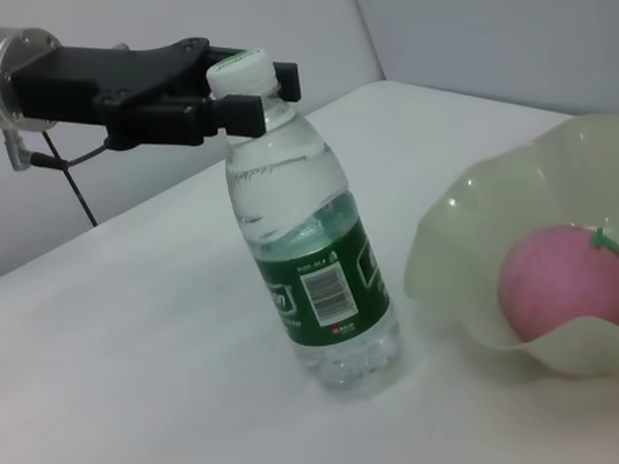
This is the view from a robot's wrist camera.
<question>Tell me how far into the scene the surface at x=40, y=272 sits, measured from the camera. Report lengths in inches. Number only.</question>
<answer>30.1</answer>
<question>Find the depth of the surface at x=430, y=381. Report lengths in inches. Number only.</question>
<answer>17.0</answer>
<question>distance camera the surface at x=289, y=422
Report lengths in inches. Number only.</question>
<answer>17.5</answer>
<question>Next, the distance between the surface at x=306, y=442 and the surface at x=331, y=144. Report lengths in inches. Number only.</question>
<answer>16.1</answer>
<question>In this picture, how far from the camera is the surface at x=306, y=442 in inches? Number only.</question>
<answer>16.7</answer>
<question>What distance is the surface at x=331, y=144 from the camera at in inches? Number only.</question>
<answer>30.9</answer>
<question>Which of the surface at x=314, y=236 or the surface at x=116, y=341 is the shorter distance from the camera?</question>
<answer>surface at x=314, y=236</answer>
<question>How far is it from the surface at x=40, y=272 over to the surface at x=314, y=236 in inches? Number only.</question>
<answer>17.9</answer>
